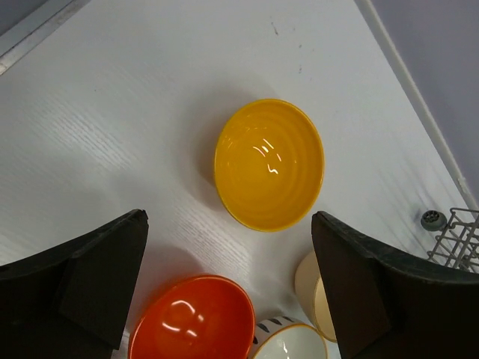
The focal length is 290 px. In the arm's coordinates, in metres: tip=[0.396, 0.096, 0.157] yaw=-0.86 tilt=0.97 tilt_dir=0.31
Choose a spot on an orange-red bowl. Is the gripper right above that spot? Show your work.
Orange-red bowl: pixel (202, 319)
Spot straight below the gripper: (159, 197)
Error right in the picture ≈ 0.033 m
Error up in the picture ≈ -0.116 m
Picture right, in the arm's axes = (cos(yaw), sin(yaw)) = (cos(-0.86), sin(-0.86)) = (0.652, -0.758)
Picture up, in the arm's axes = (-sin(yaw), cos(yaw)) = (0.758, 0.652)
Move = error right × picture right + error up × picture up = 0.033 × (0.652, -0.758) + (-0.116) × (0.758, 0.652) = (-0.066, -0.101) m
Target = tip + move = (0.396, 0.096) + (-0.066, -0.101) = (0.330, -0.005) m
Distance to move = √((-0.066)² + (-0.101)²) = 0.121 m
Lined up (within 0.02 m)? 0.121 ≥ 0.02, so no
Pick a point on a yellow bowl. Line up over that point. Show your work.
Yellow bowl: pixel (268, 155)
Spot straight below the gripper: (159, 197)
Error right in the picture ≈ 0.111 m
Error up in the picture ≈ 0.042 m
Picture right, in the arm's axes = (cos(yaw), sin(yaw)) = (cos(-0.86), sin(-0.86)) = (0.652, -0.758)
Picture up, in the arm's axes = (-sin(yaw), cos(yaw)) = (0.758, 0.652)
Move = error right × picture right + error up × picture up = 0.111 × (0.652, -0.758) + 0.042 × (0.758, 0.652) = (0.104, -0.057) m
Target = tip + move = (0.396, 0.096) + (0.104, -0.057) = (0.500, 0.039) m
Distance to move = √(0.104² + (-0.057)²) = 0.119 m
Lined up before moving (within 0.02 m)? 0.119 ≥ 0.02, so no
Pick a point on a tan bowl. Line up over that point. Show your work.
Tan bowl: pixel (308, 280)
Spot straight below the gripper: (159, 197)
Error right in the picture ≈ 0.148 m
Error up in the picture ≈ -0.093 m
Picture right, in the arm's axes = (cos(yaw), sin(yaw)) = (cos(-0.86), sin(-0.86)) = (0.652, -0.758)
Picture up, in the arm's axes = (-sin(yaw), cos(yaw)) = (0.758, 0.652)
Move = error right × picture right + error up × picture up = 0.148 × (0.652, -0.758) + (-0.093) × (0.758, 0.652) = (0.026, -0.173) m
Target = tip + move = (0.396, 0.096) + (0.026, -0.173) = (0.422, -0.077) m
Distance to move = √(0.026² + (-0.173)²) = 0.175 m
Lined up before moving (within 0.02 m)? 0.175 ≥ 0.02, so no
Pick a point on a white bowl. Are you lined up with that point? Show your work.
White bowl: pixel (281, 336)
Spot straight below the gripper: (159, 197)
Error right in the picture ≈ 0.117 m
Error up in the picture ≈ -0.149 m
Picture right, in the arm's axes = (cos(yaw), sin(yaw)) = (cos(-0.86), sin(-0.86)) = (0.652, -0.758)
Picture up, in the arm's axes = (-sin(yaw), cos(yaw)) = (0.758, 0.652)
Move = error right × picture right + error up × picture up = 0.117 × (0.652, -0.758) + (-0.149) × (0.758, 0.652) = (-0.037, -0.186) m
Target = tip + move = (0.396, 0.096) + (-0.037, -0.186) = (0.359, -0.090) m
Distance to move = √((-0.037)² + (-0.186)²) = 0.190 m
Lined up (within 0.02 m)? 0.190 ≥ 0.02, so no
